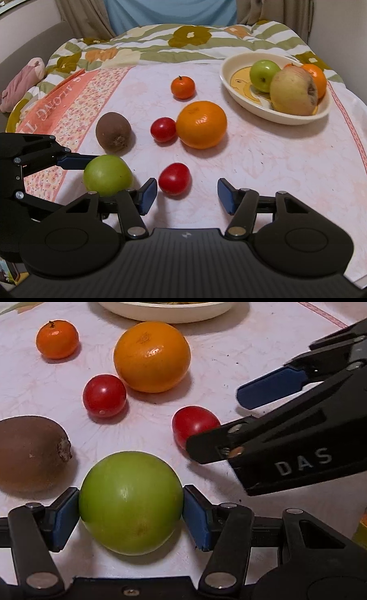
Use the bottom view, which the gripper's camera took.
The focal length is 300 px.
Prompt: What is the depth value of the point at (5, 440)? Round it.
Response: 15 cm

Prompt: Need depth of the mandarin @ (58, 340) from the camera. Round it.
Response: 23 cm

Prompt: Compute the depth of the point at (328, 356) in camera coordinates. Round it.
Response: 16 cm

